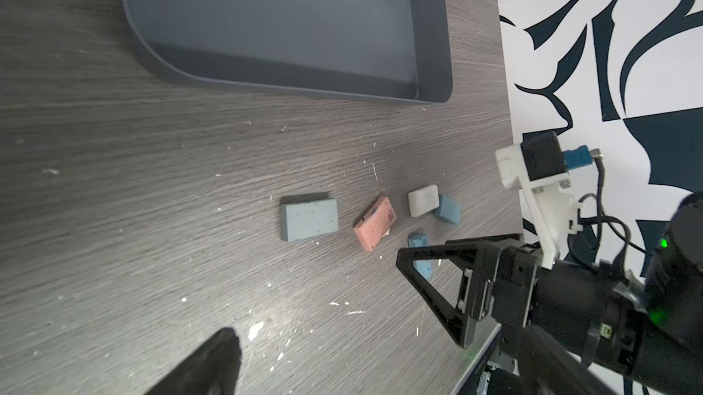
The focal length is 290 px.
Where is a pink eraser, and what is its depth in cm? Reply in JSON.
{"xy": [374, 224], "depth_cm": 26.5}
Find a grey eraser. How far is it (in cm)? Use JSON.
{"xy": [308, 219], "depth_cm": 21.5}
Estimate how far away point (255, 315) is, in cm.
19.4
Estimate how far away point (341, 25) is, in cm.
25.4
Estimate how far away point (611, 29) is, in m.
0.488
